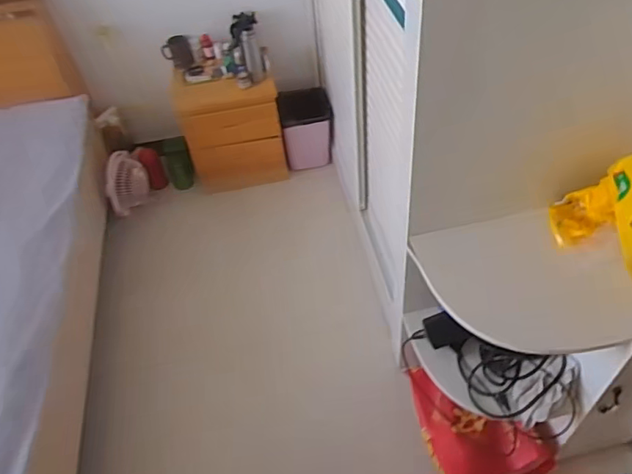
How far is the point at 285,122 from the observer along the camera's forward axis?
7.243ft

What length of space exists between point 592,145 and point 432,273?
1.306 ft

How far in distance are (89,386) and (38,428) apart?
0.425 m

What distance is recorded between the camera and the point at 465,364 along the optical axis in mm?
1328

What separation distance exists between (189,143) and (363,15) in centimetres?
89.9

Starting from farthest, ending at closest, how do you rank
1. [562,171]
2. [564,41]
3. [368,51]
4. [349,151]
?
1. [349,151]
2. [368,51]
3. [562,171]
4. [564,41]

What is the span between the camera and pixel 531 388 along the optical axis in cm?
124.9

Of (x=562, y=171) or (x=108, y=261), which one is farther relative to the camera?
(x=108, y=261)

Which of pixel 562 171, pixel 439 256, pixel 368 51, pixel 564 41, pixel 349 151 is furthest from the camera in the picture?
pixel 349 151

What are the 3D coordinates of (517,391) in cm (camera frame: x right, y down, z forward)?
(49.2, 37.5, 125.8)

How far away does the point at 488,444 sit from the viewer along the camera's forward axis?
1.391m

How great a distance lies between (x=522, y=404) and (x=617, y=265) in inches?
16.10

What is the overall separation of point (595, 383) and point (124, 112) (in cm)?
192.3

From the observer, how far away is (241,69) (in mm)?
2001

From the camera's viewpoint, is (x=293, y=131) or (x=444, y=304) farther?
(x=293, y=131)

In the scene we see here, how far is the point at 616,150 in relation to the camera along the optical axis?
37.36 inches

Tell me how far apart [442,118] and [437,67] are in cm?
9.0

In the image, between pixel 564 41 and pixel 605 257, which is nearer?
pixel 564 41

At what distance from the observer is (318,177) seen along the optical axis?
2326mm

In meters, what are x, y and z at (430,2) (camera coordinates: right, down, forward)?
(0.190, -0.389, 0.834)

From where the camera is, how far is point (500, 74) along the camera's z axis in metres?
0.889

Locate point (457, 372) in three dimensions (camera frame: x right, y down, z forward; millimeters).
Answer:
(370, 352, 1353)

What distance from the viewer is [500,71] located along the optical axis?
888 mm
